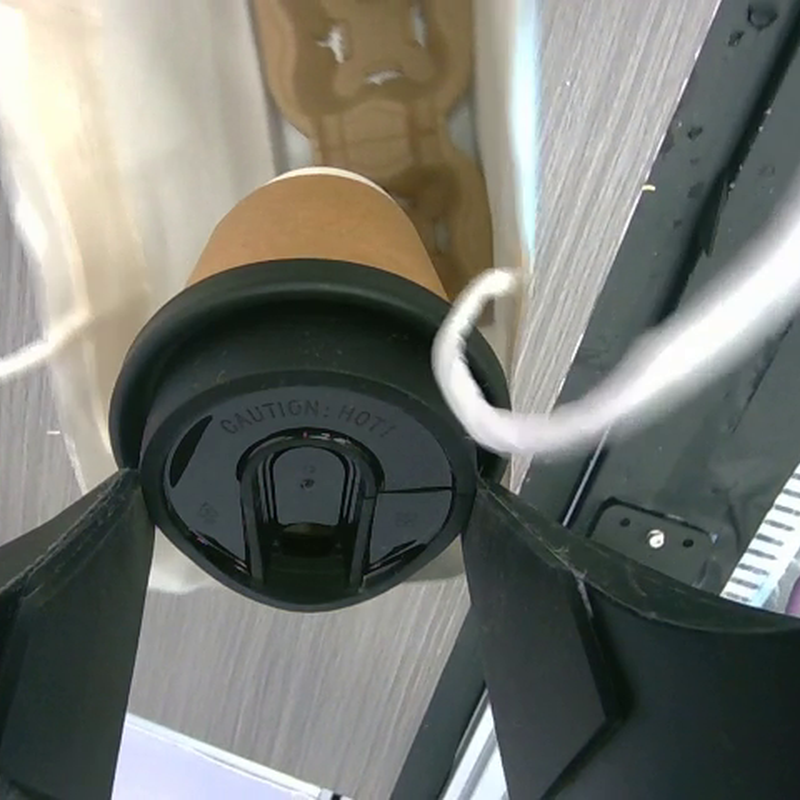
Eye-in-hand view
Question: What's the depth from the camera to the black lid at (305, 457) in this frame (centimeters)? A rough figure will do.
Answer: Its depth is about 13 centimeters.

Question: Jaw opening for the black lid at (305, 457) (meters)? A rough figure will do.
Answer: My estimate is 0.06 meters.

